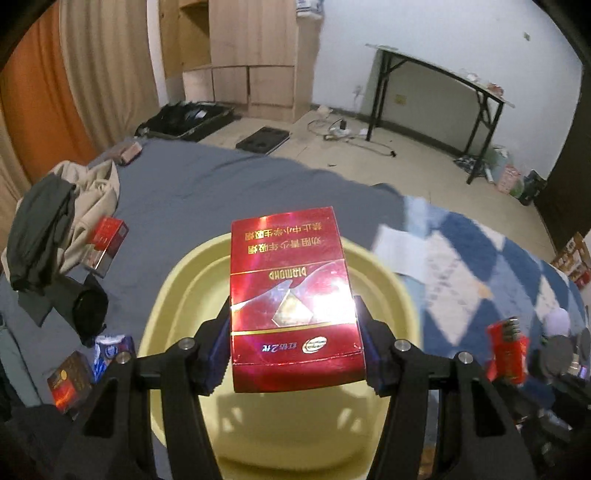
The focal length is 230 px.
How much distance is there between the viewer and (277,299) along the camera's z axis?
93 millimetres

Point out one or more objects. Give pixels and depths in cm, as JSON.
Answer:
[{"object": "yellow tray", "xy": [174, 295], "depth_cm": 18.9}]

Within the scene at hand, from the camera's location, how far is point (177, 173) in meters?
0.324

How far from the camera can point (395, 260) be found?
0.243 meters

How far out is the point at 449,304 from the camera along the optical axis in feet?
0.682

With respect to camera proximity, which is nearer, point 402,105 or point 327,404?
point 327,404

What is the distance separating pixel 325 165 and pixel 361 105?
83.9 centimetres

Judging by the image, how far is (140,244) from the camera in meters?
0.246

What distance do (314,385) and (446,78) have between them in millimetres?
1869

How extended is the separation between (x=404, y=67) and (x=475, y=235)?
5.120ft

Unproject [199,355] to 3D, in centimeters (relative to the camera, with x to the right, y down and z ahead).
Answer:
(-3.5, 4.2, 7.1)

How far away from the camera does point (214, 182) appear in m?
0.313

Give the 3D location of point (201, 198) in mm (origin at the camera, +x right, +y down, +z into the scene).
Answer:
(-128, -61, 294)

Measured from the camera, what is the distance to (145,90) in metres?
1.018

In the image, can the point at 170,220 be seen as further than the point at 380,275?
Yes

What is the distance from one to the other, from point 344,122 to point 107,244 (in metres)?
1.481

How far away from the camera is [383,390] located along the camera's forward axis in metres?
0.061

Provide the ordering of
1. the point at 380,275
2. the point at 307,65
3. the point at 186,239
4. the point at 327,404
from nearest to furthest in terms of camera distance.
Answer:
the point at 327,404 < the point at 380,275 < the point at 186,239 < the point at 307,65
